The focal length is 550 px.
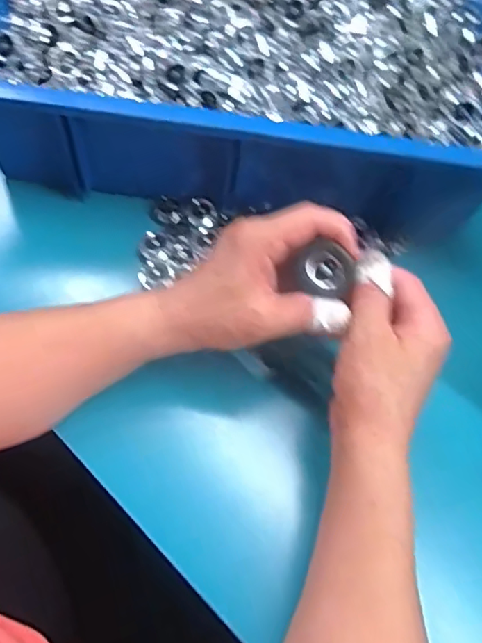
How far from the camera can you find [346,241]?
0.350 metres

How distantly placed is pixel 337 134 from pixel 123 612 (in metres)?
0.449

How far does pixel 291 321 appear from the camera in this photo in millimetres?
341

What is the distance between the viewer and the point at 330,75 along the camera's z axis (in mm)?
445

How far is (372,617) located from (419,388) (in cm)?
12.1

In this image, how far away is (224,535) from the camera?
0.374 metres

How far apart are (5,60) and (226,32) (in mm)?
183

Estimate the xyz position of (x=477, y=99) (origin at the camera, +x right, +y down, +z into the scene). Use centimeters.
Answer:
(19.5, -18.3, 45.0)

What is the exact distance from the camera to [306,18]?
463mm

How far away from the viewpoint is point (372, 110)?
1.474ft

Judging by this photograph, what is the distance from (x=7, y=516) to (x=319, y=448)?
1.041ft

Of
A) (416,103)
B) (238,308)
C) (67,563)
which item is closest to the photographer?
(238,308)

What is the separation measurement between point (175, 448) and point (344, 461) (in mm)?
132

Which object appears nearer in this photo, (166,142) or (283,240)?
(283,240)

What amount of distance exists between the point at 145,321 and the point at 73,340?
0.153ft

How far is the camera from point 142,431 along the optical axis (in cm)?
39.6

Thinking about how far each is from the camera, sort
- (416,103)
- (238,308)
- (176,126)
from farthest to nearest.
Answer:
(416,103)
(176,126)
(238,308)

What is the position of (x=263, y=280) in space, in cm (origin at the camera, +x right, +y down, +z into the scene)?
(1.4, -2.5, 33.4)

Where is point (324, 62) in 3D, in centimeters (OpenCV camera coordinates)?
(6.9, -21.4, 44.6)

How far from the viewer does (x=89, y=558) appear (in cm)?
53.1

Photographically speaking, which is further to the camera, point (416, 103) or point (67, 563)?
point (67, 563)

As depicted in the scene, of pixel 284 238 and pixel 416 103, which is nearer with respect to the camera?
pixel 284 238

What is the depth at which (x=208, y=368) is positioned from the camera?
40.9 cm
